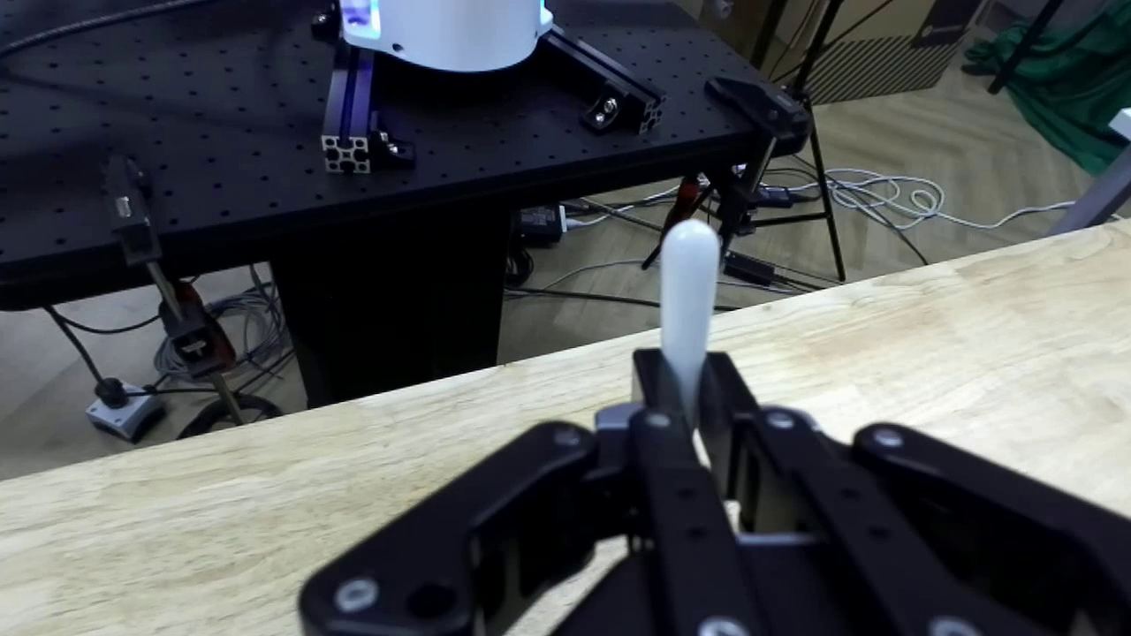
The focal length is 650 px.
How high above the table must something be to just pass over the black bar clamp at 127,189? about 101 mm
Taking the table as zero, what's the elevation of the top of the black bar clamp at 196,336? about 21 mm
